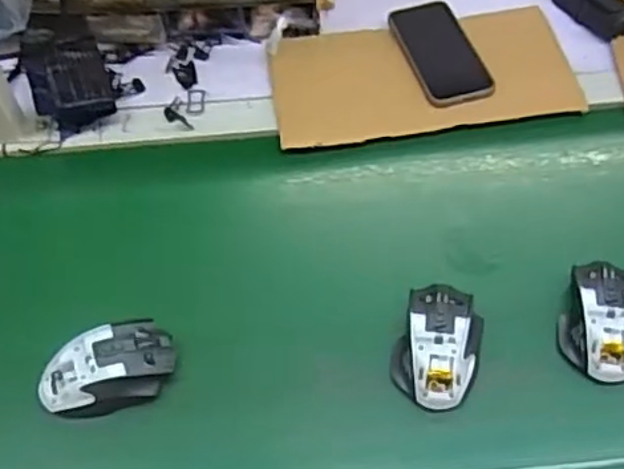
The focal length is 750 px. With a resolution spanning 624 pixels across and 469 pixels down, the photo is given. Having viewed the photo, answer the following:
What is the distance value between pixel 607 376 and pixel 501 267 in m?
0.14

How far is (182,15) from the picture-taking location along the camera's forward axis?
2.985 feet

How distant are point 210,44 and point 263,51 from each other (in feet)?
0.22

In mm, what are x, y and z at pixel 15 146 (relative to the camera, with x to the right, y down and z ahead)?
(-321, -94, 842)

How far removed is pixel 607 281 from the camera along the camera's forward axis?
0.67 meters

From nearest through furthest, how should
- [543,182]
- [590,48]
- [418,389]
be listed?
1. [418,389]
2. [543,182]
3. [590,48]

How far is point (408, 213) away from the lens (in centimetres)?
76.9

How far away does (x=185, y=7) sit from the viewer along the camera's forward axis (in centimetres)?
88.1

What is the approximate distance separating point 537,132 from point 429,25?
19.4 cm

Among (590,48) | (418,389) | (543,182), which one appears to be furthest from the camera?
(590,48)

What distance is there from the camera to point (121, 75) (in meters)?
0.89

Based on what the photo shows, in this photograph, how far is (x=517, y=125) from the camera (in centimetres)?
83.7

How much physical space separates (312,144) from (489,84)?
216 millimetres

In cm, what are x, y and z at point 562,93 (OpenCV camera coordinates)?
(28.2, -15.7, 84.2)

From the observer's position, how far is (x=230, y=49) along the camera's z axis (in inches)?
36.24

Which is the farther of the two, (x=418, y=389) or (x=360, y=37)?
(x=360, y=37)

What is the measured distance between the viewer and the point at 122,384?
65.0 cm

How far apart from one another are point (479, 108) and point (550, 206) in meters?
0.15

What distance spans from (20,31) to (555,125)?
62.4cm

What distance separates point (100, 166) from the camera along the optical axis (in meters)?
0.84

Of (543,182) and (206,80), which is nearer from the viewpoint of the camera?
(543,182)

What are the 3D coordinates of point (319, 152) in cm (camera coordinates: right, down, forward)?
(0.9, -8.9, 82.6)

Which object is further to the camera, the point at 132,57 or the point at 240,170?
the point at 132,57
